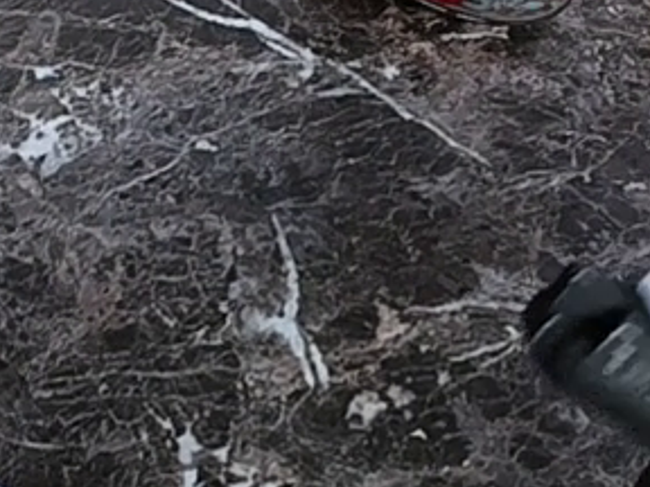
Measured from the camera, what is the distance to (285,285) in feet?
0.96

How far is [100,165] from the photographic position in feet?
0.96

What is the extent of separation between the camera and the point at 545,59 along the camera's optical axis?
39.4 centimetres

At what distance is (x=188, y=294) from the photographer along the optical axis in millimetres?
280

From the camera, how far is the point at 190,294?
0.28m

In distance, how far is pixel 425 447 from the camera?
278 mm

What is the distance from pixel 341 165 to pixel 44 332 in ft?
0.46

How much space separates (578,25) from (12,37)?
0.30 m

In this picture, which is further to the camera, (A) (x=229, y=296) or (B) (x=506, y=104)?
(B) (x=506, y=104)

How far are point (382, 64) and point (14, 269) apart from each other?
19.0cm

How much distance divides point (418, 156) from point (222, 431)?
0.493 ft

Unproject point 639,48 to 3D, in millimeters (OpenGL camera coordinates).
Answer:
(186, 118, -427)

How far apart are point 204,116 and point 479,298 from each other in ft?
0.45

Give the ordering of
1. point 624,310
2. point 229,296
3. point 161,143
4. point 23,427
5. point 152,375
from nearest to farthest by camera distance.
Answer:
point 624,310, point 23,427, point 152,375, point 229,296, point 161,143

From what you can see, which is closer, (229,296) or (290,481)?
(290,481)

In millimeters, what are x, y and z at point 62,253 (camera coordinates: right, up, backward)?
(-96, -3, -272)

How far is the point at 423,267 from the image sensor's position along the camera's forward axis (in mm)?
314

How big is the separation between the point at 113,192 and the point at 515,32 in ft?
0.76

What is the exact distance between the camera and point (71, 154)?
0.954 feet

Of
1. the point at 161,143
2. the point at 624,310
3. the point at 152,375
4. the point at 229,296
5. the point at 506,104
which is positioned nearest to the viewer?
the point at 624,310

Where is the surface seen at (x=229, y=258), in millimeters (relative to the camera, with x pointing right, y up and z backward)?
(-36, -5, -291)

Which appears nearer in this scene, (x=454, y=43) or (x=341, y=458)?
(x=341, y=458)

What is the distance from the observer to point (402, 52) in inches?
14.36
